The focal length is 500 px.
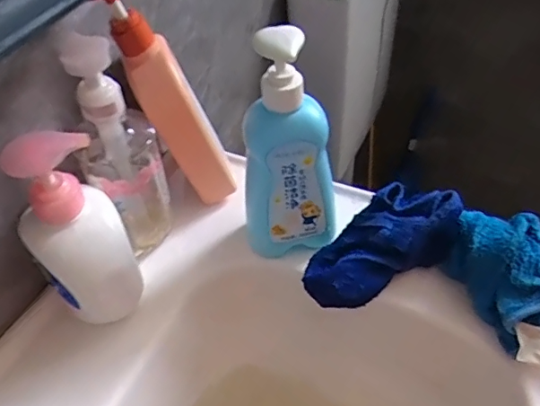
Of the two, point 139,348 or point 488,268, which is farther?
point 139,348

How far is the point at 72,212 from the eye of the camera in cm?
36.0

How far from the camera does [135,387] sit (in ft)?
1.425

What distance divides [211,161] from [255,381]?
212mm

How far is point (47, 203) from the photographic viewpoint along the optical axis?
1.155ft

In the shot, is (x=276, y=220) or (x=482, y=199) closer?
(x=276, y=220)

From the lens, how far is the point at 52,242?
0.360m

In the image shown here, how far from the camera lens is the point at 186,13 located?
554mm

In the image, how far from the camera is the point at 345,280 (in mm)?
413

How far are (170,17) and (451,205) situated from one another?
1.113 feet

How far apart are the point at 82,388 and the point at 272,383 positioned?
0.167 metres

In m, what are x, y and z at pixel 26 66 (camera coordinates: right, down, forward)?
(-0.183, -0.103, 0.378)

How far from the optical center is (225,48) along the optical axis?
0.649 m

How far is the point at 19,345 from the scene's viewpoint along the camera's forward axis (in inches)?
16.81

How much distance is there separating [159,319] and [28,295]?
0.115 metres

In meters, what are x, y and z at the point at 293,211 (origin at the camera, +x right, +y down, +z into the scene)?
(0.021, 0.007, 0.434)

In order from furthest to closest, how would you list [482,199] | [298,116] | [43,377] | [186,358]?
[482,199]
[186,358]
[43,377]
[298,116]

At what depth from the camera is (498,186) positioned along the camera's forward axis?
1.460 metres

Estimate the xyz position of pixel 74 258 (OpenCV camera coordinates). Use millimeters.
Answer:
(-142, 40, 364)

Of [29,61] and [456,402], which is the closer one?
[29,61]

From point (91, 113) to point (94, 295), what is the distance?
13.8 cm

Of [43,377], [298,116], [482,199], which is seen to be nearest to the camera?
[298,116]

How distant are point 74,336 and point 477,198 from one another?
1.394 metres
